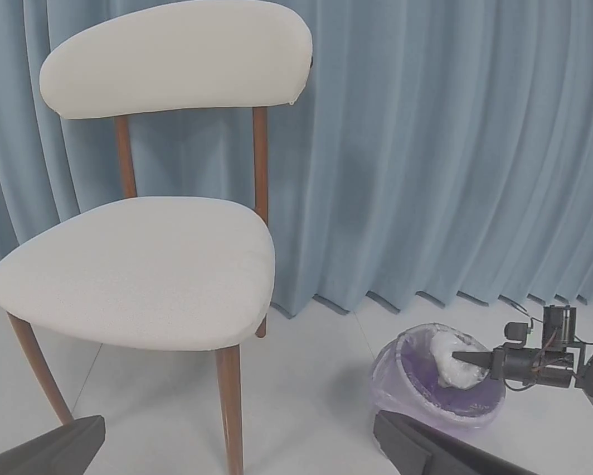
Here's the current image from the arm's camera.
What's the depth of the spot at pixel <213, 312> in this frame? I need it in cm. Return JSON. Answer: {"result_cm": 26.0}
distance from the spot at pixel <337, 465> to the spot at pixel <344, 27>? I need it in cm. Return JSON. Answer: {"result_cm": 95.7}
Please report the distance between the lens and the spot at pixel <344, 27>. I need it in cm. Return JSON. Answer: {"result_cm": 61.1}
